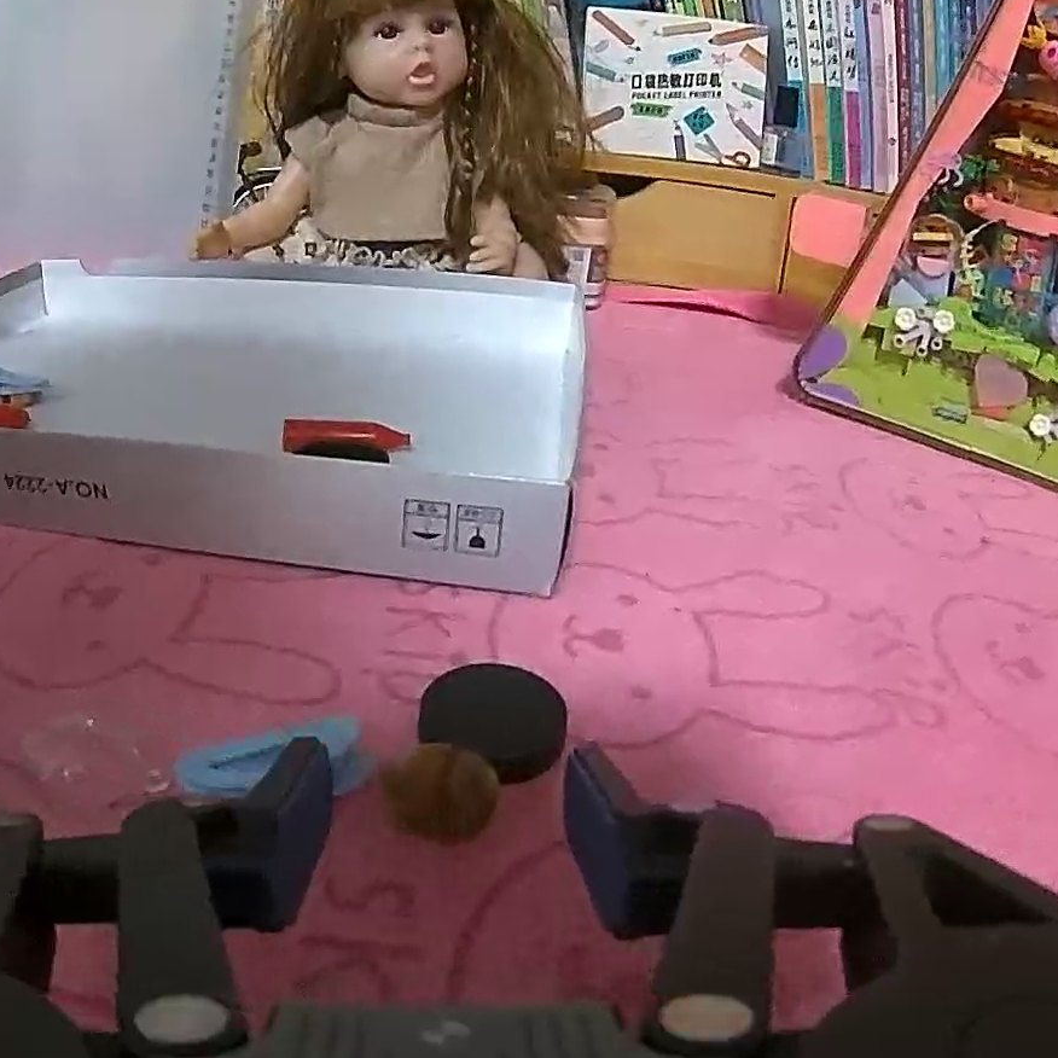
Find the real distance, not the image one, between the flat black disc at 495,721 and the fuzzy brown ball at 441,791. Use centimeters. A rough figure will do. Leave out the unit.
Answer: 3
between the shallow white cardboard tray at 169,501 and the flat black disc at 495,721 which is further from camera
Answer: shallow white cardboard tray
